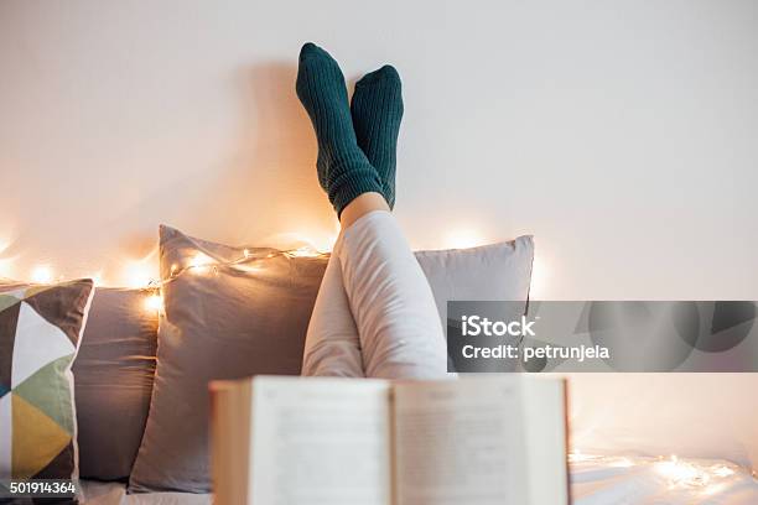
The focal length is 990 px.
Input: Give the depth of the green knit sock @ (333, 129) relative to the camera. Reply in plain English.
Output: Approximately 1.55 m.
Input: Based on this photo, what's the distance between the surface at (146, 305) and the green knit sock @ (333, 129)? Reply in plain English.
Output: Looks like 0.40 m.
Input: Give me the depth of the gray pillow @ (263, 331). Reply in plain English.
Output: I'd estimate 1.41 m.
Input: What's the distance to the surface at (637, 152) from the camera position? Reply in plain English.
Output: I'd say 1.62 m.
Input: How far is the surface at (631, 104) from me, looking through this camera? Reply in plain English.
Output: It's 1.64 m away.
Input: Work out how far the surface at (481, 276) is from the camera's viewpoint. Reply in plain English.
Output: 1.45 m from the camera.
